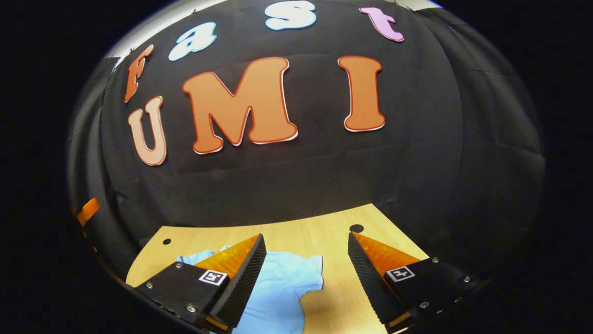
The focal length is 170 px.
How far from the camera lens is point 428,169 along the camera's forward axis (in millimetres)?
566

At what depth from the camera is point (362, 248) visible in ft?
0.345

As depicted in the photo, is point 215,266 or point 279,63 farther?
point 279,63

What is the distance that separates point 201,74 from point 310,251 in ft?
2.526

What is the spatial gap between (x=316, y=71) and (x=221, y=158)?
1.506ft

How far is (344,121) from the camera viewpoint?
0.512 m

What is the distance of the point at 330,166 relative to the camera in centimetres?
57.4

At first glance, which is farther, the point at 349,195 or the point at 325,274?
the point at 349,195

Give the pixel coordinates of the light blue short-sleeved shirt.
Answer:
[281,293]

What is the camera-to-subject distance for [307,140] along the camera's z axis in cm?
52.8

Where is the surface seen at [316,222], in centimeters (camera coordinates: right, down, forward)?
(8.0, 25.3, 62.0)

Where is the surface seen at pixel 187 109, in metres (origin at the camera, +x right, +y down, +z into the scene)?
(-0.385, -0.224, 0.443)

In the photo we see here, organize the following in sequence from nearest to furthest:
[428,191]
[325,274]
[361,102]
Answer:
[325,274], [361,102], [428,191]

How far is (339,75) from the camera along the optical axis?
45.1 cm

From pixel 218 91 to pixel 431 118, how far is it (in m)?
0.863

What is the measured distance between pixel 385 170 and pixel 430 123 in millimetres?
342

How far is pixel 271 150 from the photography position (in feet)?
1.739

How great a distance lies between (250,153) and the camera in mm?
526
